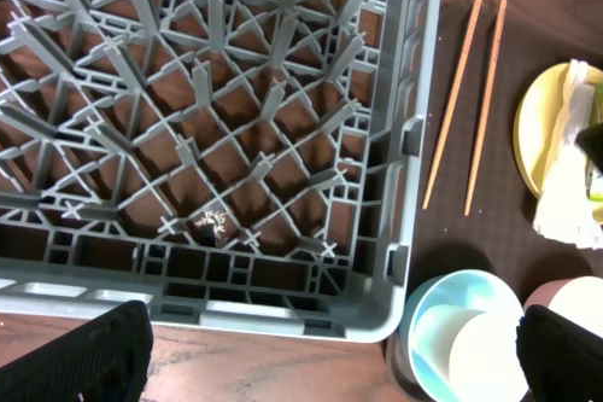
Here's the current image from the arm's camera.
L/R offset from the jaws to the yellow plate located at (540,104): right 23 centimetres
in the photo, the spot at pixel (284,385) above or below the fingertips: below
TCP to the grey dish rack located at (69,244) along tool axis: 17 centimetres
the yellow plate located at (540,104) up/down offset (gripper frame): down 4 centimetres
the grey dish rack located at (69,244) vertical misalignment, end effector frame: down 10 centimetres
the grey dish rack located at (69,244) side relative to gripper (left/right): left
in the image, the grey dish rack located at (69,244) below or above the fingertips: above
